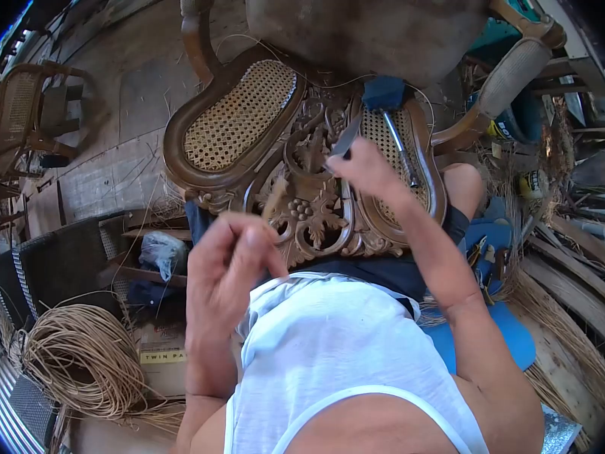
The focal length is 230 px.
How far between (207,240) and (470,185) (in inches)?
20.72

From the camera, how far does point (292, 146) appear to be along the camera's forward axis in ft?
1.543

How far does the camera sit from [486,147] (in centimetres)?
84.2

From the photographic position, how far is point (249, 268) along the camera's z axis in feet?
0.602

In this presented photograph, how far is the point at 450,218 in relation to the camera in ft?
1.413

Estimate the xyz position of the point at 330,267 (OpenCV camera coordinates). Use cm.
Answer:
(5.2, 7.4, 42.5)

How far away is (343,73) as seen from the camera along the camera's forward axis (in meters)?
0.547

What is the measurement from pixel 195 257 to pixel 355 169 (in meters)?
0.261

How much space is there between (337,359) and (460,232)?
40.7cm

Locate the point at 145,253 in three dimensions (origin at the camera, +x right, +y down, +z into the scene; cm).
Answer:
(-56.0, 8.9, 69.1)

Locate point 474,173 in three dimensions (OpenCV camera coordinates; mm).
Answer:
(409, -132, 435)

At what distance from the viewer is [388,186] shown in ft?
1.032

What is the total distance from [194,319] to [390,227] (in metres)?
0.389

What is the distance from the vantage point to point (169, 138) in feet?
1.161

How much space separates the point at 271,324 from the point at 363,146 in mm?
310

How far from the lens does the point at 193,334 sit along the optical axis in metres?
0.192

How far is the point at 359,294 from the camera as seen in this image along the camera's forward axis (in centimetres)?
33.9

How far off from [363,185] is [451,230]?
0.265 meters
